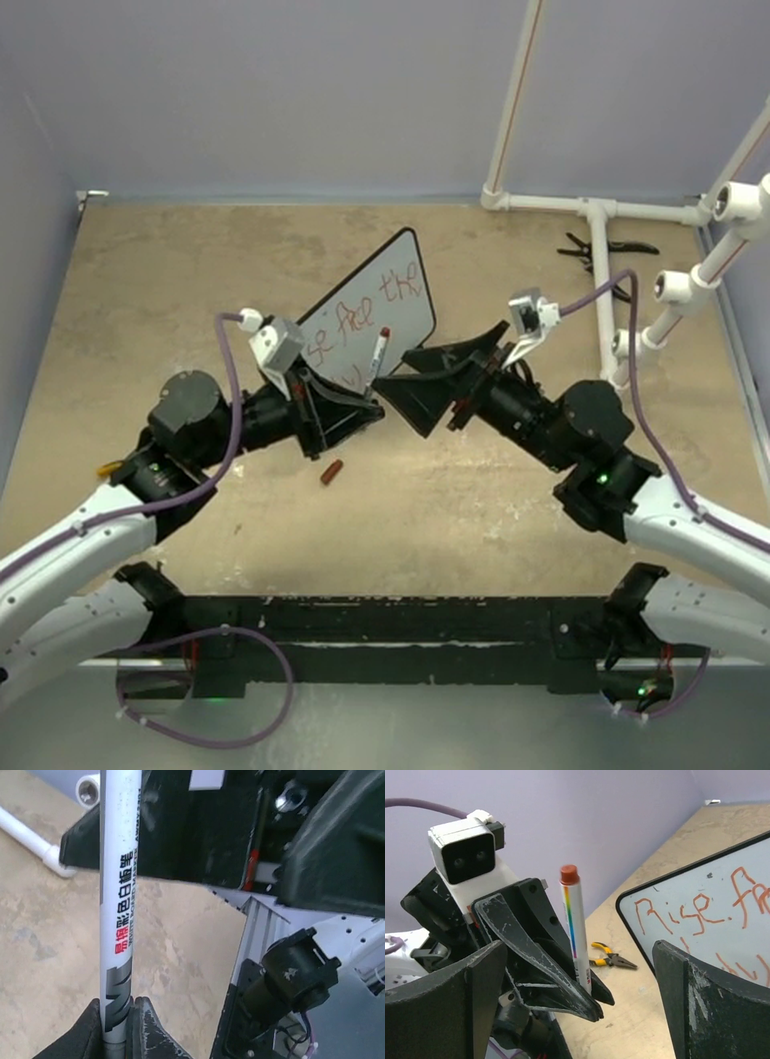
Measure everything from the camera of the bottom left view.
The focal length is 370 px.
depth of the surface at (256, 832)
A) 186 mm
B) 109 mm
A) 186 mm
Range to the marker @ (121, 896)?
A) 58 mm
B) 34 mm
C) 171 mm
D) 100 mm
D) 100 mm
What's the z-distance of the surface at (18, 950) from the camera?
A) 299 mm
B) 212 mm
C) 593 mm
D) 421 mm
D) 421 mm
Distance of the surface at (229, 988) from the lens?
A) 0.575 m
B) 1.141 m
A) 0.575 m
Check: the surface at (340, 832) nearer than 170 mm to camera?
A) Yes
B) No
A) Yes
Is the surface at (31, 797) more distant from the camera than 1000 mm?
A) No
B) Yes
A) No
